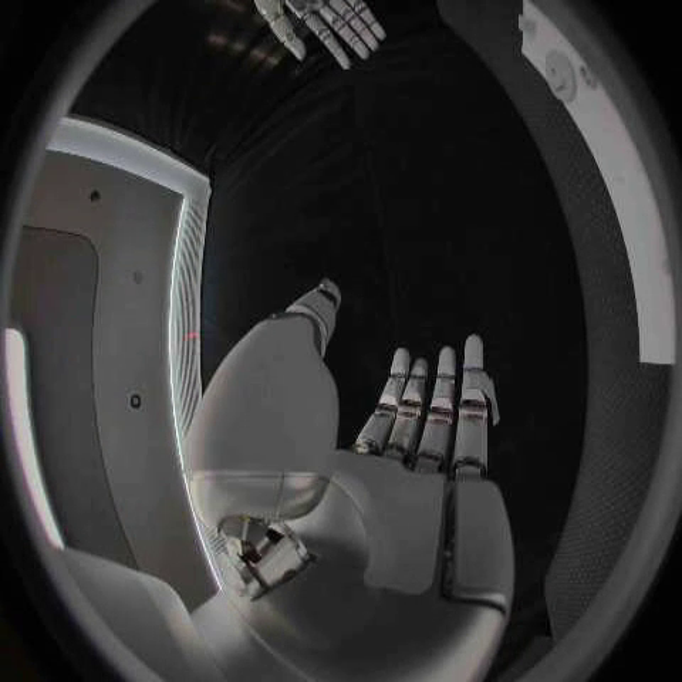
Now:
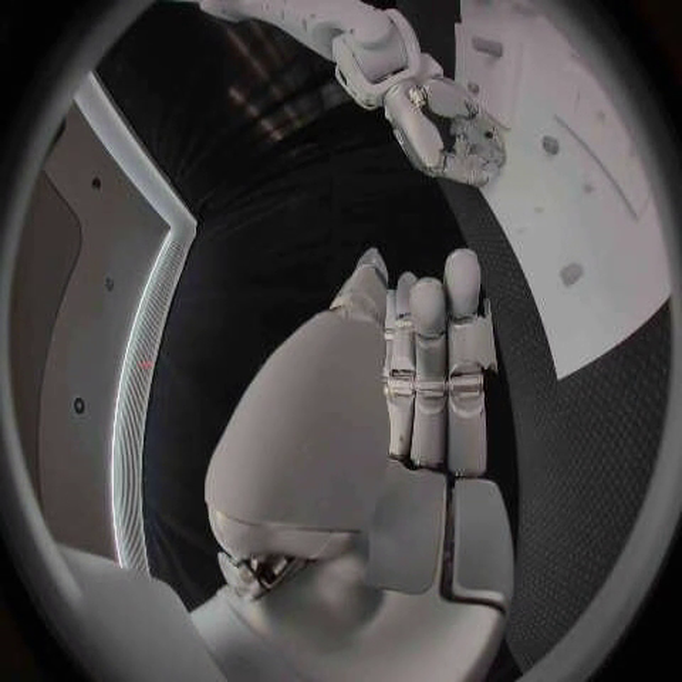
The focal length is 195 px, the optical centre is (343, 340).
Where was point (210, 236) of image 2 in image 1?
[226, 188]
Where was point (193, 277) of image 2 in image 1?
[219, 234]
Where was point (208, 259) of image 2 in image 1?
[229, 211]
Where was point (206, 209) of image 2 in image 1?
[216, 161]
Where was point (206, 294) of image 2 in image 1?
[235, 248]
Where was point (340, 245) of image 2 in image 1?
[369, 160]
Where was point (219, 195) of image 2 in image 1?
[225, 143]
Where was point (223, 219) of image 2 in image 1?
[236, 165]
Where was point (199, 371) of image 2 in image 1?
[242, 326]
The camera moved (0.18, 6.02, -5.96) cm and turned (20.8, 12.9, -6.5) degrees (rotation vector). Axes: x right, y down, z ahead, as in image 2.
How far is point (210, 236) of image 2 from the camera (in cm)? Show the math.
In image 1: (226, 188)
Lens distortion: too large to triangulate
Depth ≈ 126.0 cm
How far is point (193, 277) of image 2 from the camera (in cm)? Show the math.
In image 1: (219, 234)
Lens distortion: too large to triangulate
Depth ≈ 116.1 cm
